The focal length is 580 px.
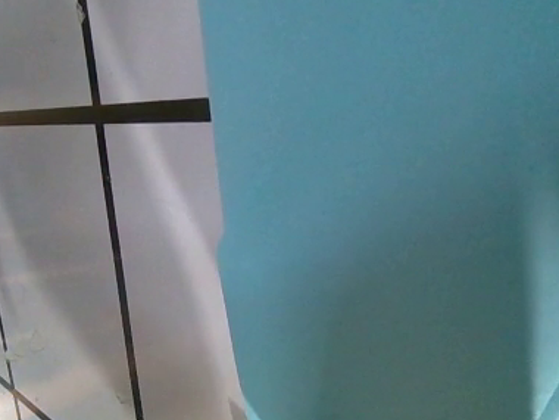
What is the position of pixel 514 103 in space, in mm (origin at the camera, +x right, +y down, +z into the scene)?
(25, -11, 61)

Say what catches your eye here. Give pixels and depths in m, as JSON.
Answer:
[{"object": "paper", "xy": [427, 159], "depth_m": 0.070}]

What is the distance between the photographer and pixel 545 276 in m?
0.061

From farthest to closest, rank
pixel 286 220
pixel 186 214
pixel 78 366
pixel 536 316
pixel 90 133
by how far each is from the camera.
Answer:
pixel 78 366 > pixel 90 133 > pixel 186 214 > pixel 286 220 > pixel 536 316

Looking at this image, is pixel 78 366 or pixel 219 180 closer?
pixel 219 180

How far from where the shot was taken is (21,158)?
16.8 cm

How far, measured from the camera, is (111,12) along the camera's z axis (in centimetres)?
11.7

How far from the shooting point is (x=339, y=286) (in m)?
0.084

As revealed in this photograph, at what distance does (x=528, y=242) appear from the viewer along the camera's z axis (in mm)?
62

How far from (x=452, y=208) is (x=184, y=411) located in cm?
8.3

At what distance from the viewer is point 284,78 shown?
8.5 cm

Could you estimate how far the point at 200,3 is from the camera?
0.096 meters

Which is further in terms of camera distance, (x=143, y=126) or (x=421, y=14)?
(x=143, y=126)

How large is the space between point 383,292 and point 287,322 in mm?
22

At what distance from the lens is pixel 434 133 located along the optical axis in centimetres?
6.8

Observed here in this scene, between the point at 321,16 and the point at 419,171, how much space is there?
0.98 inches

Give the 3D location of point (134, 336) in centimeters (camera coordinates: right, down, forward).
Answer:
(-3.4, 3.0, 13.6)

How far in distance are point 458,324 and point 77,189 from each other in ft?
0.343
